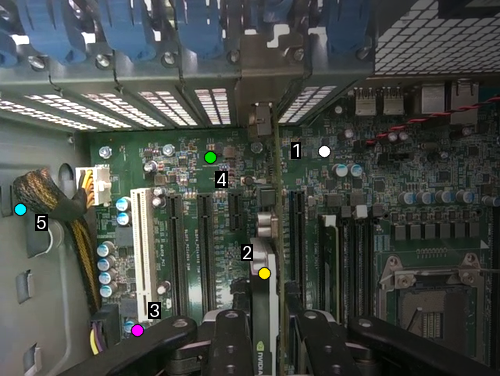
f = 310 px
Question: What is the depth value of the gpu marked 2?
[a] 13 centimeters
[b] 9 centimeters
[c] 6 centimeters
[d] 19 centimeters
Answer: [a]

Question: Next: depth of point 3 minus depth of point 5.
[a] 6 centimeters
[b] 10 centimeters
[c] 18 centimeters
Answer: [a]

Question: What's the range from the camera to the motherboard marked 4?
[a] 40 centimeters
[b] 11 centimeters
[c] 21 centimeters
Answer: [c]

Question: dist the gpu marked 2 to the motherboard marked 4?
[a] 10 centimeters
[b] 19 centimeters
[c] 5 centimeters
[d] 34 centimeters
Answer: [a]

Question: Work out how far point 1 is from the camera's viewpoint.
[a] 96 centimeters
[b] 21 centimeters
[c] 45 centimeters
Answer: [b]

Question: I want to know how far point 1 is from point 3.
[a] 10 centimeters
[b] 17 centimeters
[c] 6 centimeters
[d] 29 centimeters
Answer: [b]

